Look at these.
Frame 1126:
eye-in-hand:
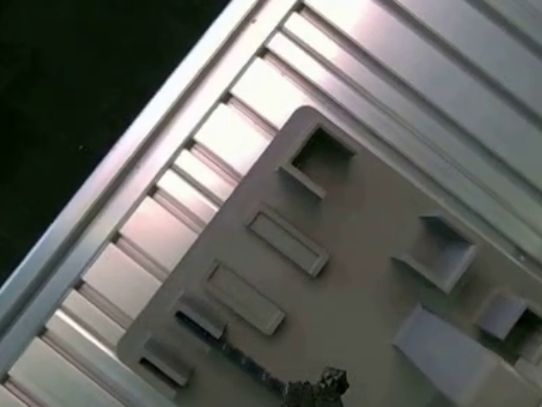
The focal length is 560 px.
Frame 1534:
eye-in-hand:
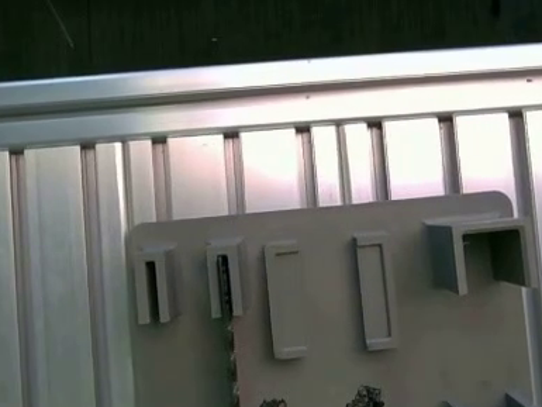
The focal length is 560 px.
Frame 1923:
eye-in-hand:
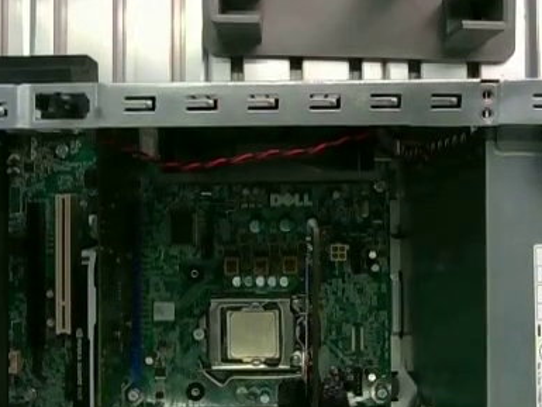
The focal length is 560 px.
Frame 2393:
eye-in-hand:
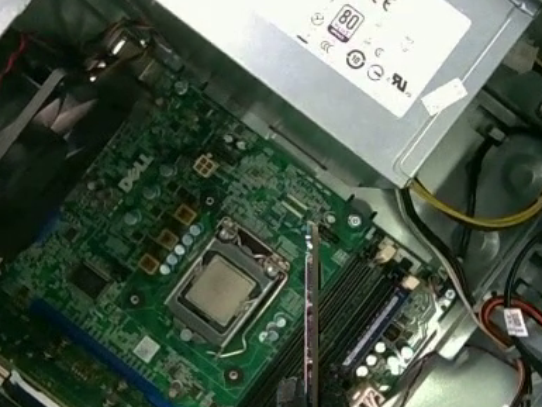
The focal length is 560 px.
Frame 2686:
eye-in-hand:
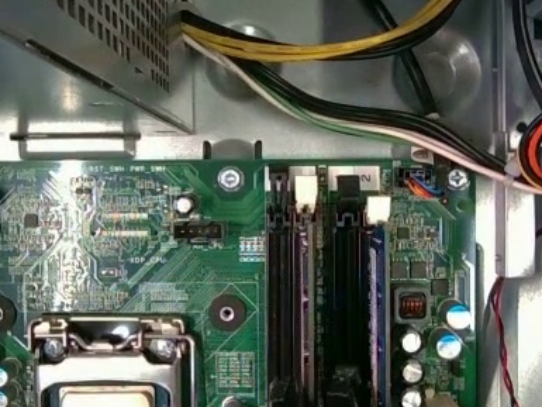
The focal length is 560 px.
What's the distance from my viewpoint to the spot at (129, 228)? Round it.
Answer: 18 centimeters
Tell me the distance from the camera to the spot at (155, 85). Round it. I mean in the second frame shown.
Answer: 30 centimeters
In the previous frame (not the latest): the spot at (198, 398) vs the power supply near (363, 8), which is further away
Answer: the spot at (198, 398)
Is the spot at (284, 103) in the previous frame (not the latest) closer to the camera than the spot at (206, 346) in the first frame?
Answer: yes
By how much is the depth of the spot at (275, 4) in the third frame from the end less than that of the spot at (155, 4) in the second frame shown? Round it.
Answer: 74 centimeters
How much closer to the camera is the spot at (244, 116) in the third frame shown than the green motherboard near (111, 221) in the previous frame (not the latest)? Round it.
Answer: 14 centimeters
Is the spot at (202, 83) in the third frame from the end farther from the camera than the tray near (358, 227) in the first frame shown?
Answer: no
